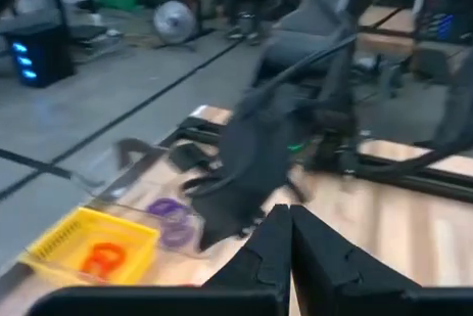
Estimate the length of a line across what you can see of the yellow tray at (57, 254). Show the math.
Real span ≈ 15.9 cm
Edges: (42, 237), (147, 269)
Apparent span = sqrt((147 - 42)^2 + (269 - 237)^2) = 110 px
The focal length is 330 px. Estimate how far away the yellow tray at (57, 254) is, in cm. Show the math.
Depth = focal length * real span / apparent span = 330 * 15.9 / 110 = 47.7 cm
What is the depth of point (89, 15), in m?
4.700
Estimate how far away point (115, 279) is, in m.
0.480
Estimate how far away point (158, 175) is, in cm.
70.1
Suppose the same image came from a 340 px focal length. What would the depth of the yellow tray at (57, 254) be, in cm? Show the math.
Depth = focal length * real span / apparent span = 340 * 15.9 / 110 = 49.1 cm
